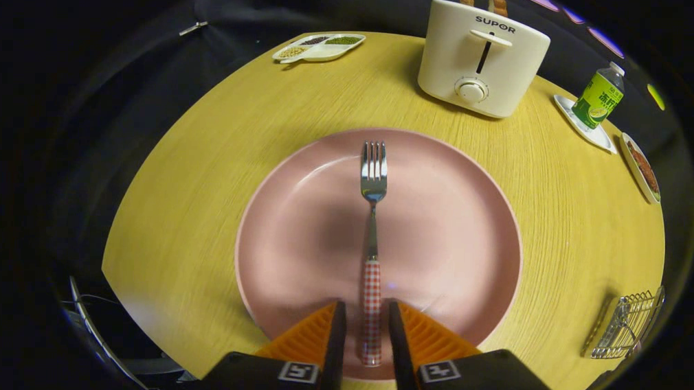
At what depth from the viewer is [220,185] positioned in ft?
0.696

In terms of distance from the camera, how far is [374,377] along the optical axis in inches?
3.64

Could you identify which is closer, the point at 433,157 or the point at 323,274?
the point at 323,274

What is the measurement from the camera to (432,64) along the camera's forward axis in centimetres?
20.3

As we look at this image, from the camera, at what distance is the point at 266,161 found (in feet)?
0.721

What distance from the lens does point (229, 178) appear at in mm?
215

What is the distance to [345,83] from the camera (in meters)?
0.286

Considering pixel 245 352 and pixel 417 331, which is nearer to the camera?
pixel 417 331

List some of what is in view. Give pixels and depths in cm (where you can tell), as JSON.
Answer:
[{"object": "pink plate", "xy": [468, 237], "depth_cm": 15.2}, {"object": "wire holder", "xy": [626, 325]}, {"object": "table", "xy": [200, 189], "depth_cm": 21.3}, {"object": "fork", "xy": [372, 237], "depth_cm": 15.9}]

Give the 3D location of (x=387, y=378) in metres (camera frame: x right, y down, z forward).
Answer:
(0.021, 0.128, 0.091)

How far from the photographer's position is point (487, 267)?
0.137 meters

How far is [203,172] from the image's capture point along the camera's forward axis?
0.226 meters

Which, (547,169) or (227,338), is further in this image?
(547,169)

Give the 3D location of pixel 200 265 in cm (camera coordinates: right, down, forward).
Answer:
(-14.0, 6.9, 17.0)

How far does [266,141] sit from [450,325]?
0.264 m

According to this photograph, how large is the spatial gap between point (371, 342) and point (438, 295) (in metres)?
0.061

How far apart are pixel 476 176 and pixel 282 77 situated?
34.2 cm

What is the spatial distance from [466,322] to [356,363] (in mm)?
85
